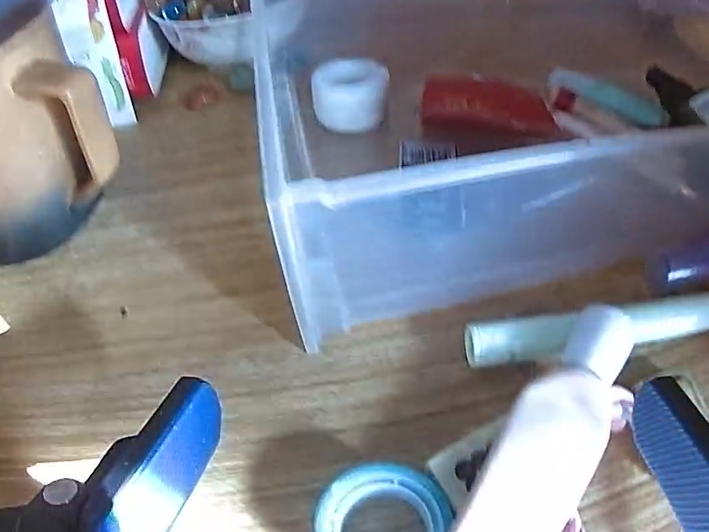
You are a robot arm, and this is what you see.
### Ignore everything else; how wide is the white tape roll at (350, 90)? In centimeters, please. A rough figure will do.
about 4 cm

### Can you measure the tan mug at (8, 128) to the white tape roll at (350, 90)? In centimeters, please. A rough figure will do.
about 16 cm

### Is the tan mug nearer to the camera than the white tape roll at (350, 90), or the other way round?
the tan mug

